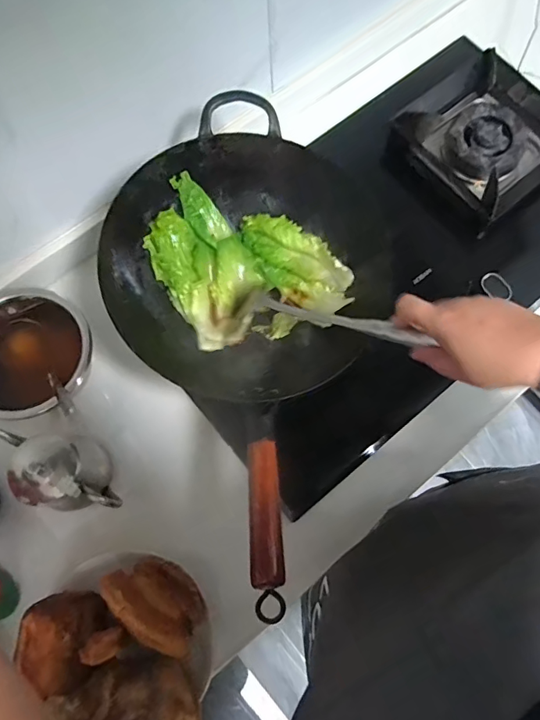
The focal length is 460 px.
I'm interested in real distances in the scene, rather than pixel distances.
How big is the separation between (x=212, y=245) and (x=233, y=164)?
105 mm

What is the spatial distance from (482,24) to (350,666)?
107.0 centimetres

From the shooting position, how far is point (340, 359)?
0.549 meters

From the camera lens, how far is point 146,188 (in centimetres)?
59.7

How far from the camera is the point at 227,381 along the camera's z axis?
538 mm

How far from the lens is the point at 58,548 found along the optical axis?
59.6 centimetres

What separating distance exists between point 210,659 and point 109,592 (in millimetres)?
151

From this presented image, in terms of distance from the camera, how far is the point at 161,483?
660mm

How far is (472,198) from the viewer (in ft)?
2.445

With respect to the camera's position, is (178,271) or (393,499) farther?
(393,499)

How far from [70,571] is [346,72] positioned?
40.27 inches

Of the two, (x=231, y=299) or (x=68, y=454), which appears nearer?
(x=68, y=454)

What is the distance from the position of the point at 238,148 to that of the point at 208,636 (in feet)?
2.023

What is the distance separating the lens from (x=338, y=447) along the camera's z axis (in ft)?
2.139

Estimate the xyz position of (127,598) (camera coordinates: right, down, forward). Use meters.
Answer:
(-0.164, 0.275, 0.527)

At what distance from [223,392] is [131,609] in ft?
0.882

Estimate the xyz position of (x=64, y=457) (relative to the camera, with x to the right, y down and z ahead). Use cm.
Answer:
(-24.1, 11.6, 55.7)

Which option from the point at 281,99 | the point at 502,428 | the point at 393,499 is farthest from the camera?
the point at 502,428

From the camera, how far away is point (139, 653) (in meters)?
0.530

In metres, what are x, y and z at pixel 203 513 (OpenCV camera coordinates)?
(-0.093, 0.218, 0.648)

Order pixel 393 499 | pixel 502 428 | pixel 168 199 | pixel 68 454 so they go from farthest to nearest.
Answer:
1. pixel 502 428
2. pixel 393 499
3. pixel 168 199
4. pixel 68 454

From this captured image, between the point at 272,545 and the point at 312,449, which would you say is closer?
the point at 272,545

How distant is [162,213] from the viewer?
0.607m
